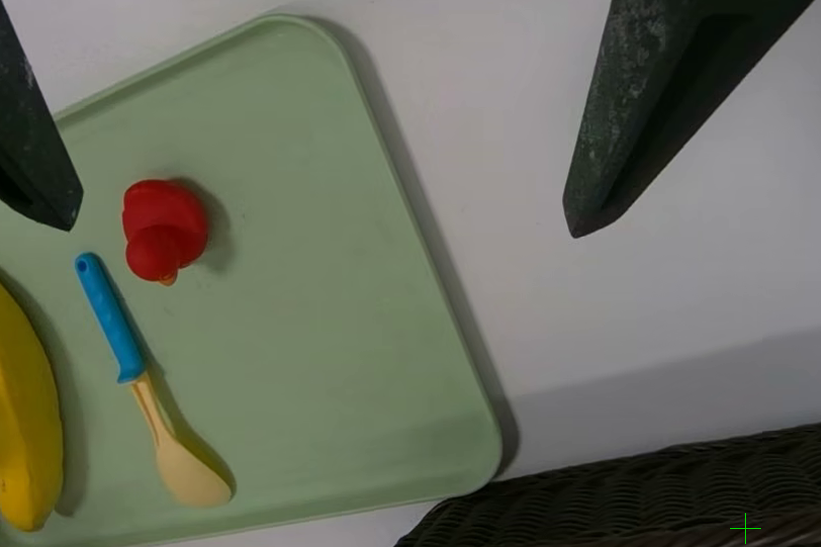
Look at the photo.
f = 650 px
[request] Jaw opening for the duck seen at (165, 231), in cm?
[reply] 4.3
